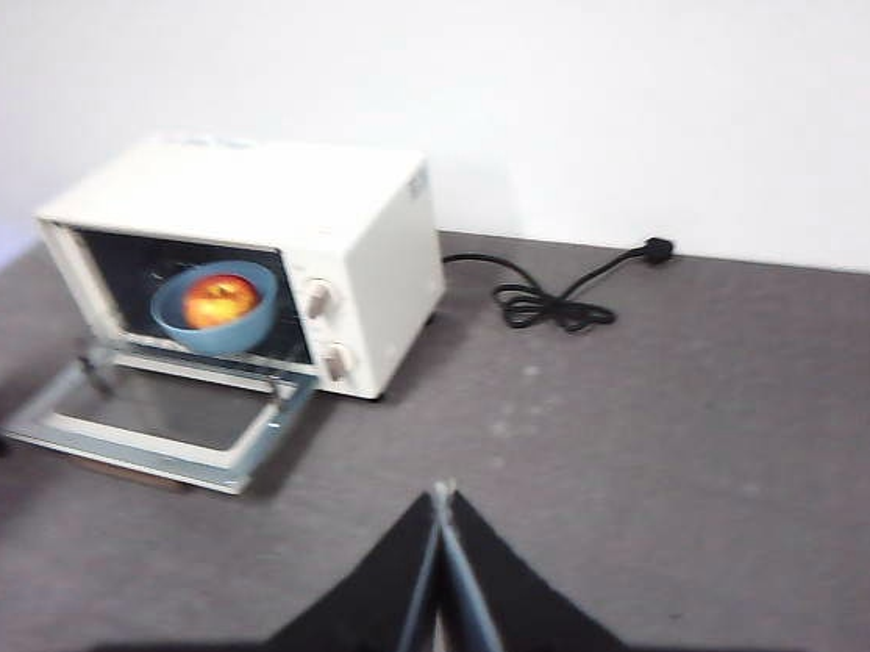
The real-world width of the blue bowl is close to 13cm.
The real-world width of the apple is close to 5cm.
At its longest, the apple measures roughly 8cm.
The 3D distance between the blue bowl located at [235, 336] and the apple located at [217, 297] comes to 4cm.
